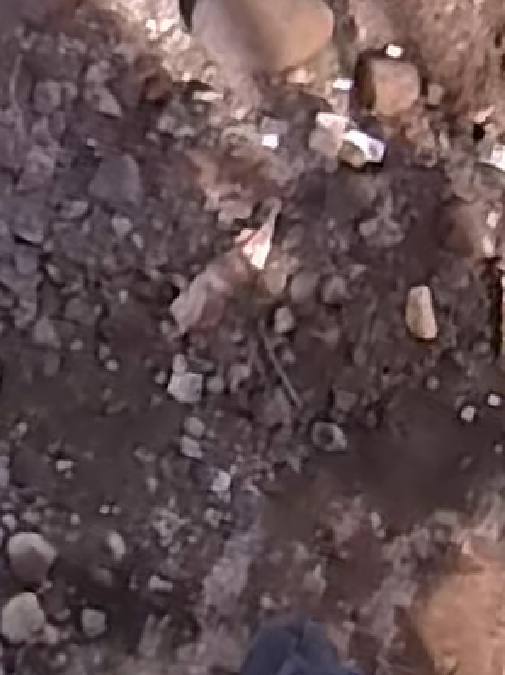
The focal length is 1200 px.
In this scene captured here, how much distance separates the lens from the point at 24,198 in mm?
1442

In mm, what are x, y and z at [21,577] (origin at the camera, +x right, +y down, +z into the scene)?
(-260, 272, 1377)

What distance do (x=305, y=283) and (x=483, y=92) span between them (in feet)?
1.173

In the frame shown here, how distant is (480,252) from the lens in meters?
1.438

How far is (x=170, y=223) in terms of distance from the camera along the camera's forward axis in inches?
55.07

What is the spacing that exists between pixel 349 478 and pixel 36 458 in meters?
0.369

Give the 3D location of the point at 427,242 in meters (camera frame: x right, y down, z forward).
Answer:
(0.209, -0.113, 1.419)

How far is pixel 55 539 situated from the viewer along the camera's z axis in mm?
1396

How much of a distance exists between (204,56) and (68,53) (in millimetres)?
163

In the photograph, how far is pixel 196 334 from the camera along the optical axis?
4.711 ft

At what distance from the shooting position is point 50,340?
4.795 ft

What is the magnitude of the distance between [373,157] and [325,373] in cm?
27.5

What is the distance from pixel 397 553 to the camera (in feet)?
4.582

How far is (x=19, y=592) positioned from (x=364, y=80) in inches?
29.60

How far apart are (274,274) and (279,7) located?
32.1cm

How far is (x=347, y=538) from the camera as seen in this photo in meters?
1.415

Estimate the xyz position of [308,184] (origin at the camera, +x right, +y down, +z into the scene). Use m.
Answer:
(0.068, -0.183, 1.445)

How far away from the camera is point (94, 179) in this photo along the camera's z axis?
1.427m
